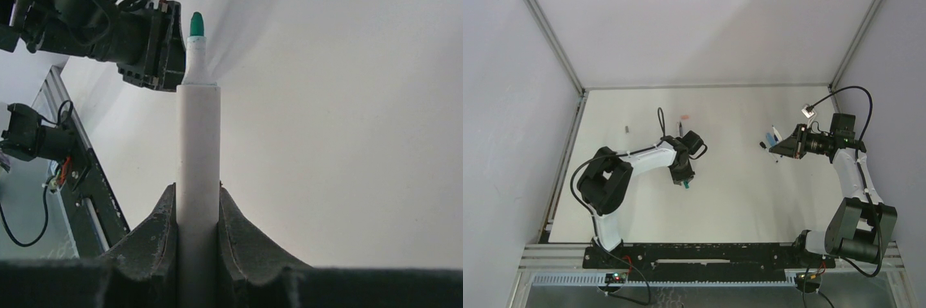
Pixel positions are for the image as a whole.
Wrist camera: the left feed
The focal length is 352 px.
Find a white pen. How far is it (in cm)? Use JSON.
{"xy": [198, 136], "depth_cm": 9.5}
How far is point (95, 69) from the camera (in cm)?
71.6
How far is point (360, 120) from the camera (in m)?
0.311
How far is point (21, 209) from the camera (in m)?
0.809
